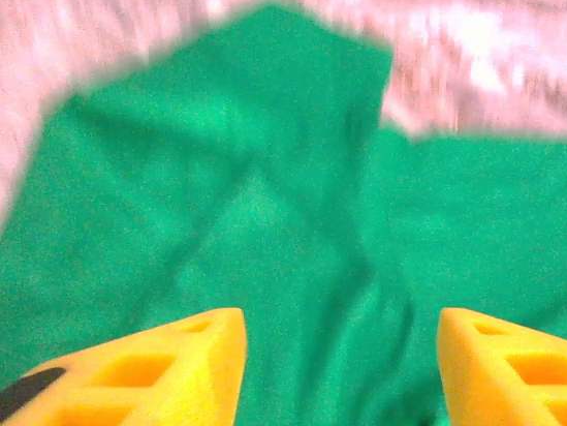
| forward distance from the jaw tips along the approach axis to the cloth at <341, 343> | 4.7 inches. |
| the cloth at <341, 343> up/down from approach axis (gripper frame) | Down 5.3 inches. |
